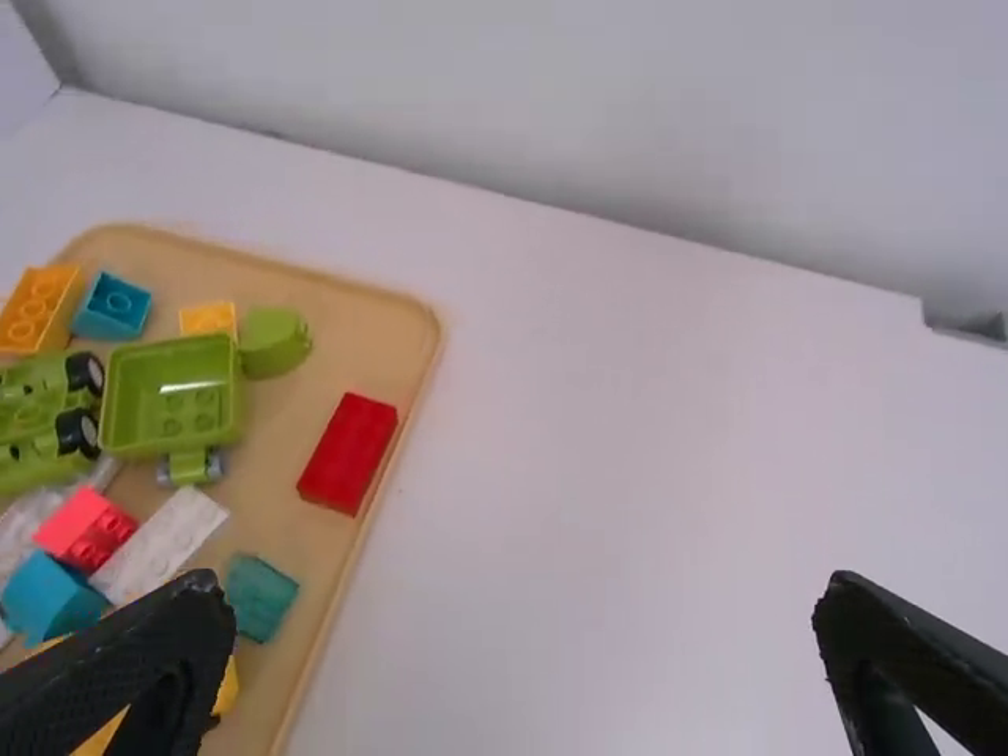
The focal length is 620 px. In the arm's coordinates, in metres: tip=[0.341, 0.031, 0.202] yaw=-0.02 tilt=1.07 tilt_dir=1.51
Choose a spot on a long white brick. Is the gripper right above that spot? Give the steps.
Long white brick: at (161, 547)
Spot straight below the gripper: (481, 745)
Offset right in the picture ≈ -0.167 m
Offset up in the picture ≈ 0.086 m
Picture right, in the arm's axes = (cos(yaw), sin(yaw)) = (cos(-0.02), sin(-0.02)) = (1.000, -0.020)
Picture up, in the arm's axes = (-sin(yaw), cos(yaw)) = (0.020, 1.000)
Move = offset right × picture right + offset up × picture up = -0.167 × (1.000, -0.020) + 0.086 × (0.020, 1.000) = (-0.165, 0.089) m
New position = tip + move = (0.341, 0.031) + (-0.165, 0.089) = (0.176, 0.120) m
Length of the move = √((-0.165)² + 0.089²) = 0.187 m
Lined up (within 0.02 m)? 0.187 ≥ 0.02, so no
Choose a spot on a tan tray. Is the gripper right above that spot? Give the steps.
Tan tray: at (339, 339)
Spot straight below the gripper: (481, 745)
Offset right in the picture ≈ -0.100 m
Offset up in the picture ≈ 0.227 m
Picture right, in the arm's axes = (cos(yaw), sin(yaw)) = (cos(-0.02), sin(-0.02)) = (1.000, -0.020)
Picture up, in the arm's axes = (-sin(yaw), cos(yaw)) = (0.020, 1.000)
Move = offset right × picture right + offset up × picture up = -0.100 × (1.000, -0.020) + 0.227 × (0.020, 1.000) = (-0.095, 0.229) m
New position = tip + move = (0.341, 0.031) + (-0.095, 0.229) = (0.246, 0.260) m
Length of the move = √((-0.095)² + 0.229²) = 0.248 m
Lined up (within 0.02 m)? 0.248 ≥ 0.02, so no
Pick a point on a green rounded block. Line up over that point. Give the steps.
Green rounded block: at (276, 339)
Spot straight below the gripper: (481, 745)
Offset right in the picture ≈ -0.127 m
Offset up in the picture ≈ 0.202 m
Picture right, in the arm's axes = (cos(yaw), sin(yaw)) = (cos(-0.02), sin(-0.02)) = (1.000, -0.020)
Picture up, in the arm's axes = (-sin(yaw), cos(yaw)) = (0.020, 1.000)
Move = offset right × picture right + offset up × picture up = -0.127 × (1.000, -0.020) + 0.202 × (0.020, 1.000) = (-0.123, 0.205) m
New position = tip + move = (0.341, 0.031) + (-0.123, 0.205) = (0.218, 0.236) m
Length of the move = √((-0.123)² + 0.205²) = 0.239 m
Lined up to begin with (within 0.02 m)? 0.239 ≥ 0.02, so no
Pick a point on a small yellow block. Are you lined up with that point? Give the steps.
Small yellow block: at (208, 317)
Spot straight below the gripper: (481, 745)
Offset right in the picture ≈ -0.176 m
Offset up in the picture ≈ 0.224 m
Picture right, in the arm's axes = (cos(yaw), sin(yaw)) = (cos(-0.02), sin(-0.02)) = (1.000, -0.020)
Picture up, in the arm's axes = (-sin(yaw), cos(yaw)) = (0.020, 1.000)
Move = offset right × picture right + offset up × picture up = -0.176 × (1.000, -0.020) + 0.224 × (0.020, 1.000) = (-0.172, 0.228) m
New position = tip + move = (0.341, 0.031) + (-0.172, 0.228) = (0.169, 0.259) m
Length of the move = √((-0.172)² + 0.228²) = 0.286 m
Lined up (within 0.02 m)? 0.286 ≥ 0.02, so no
